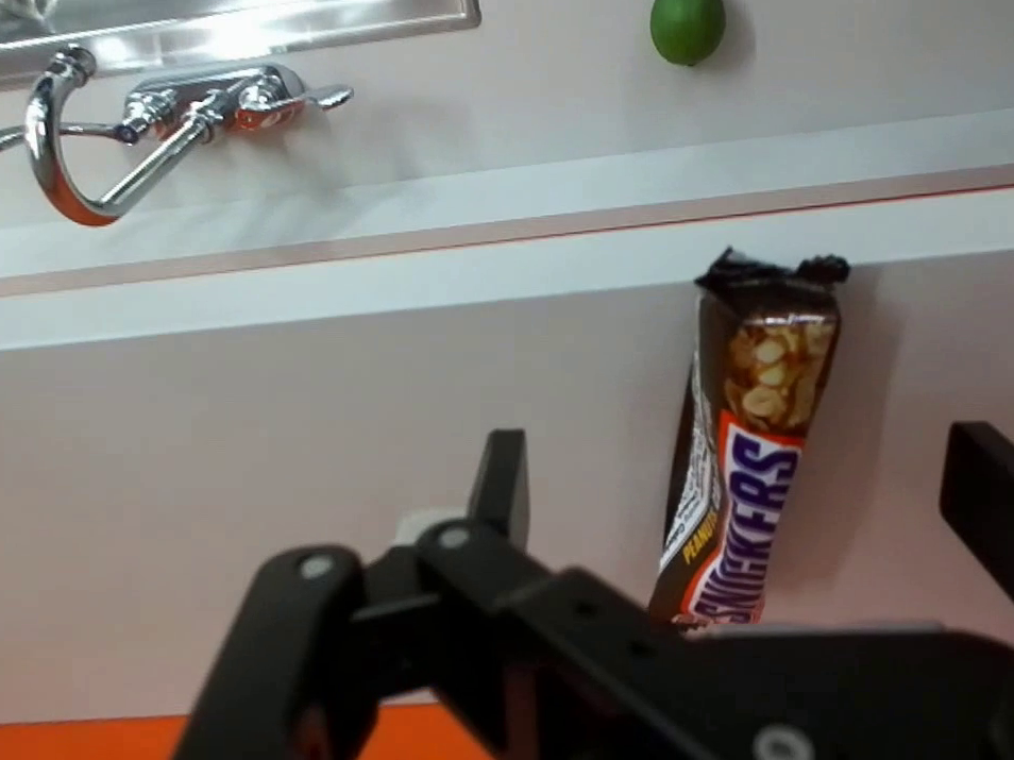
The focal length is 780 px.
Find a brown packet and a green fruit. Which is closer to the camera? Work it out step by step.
Brown packet: at (769, 320), depth ~ 16.2 cm
Green fruit: at (683, 49), depth ~ 60.6 cm
Compare the depths: 16.2 < 60.6
Closer: brown packet
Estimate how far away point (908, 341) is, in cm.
19.2
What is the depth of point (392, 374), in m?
0.201
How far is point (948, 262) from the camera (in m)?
0.177
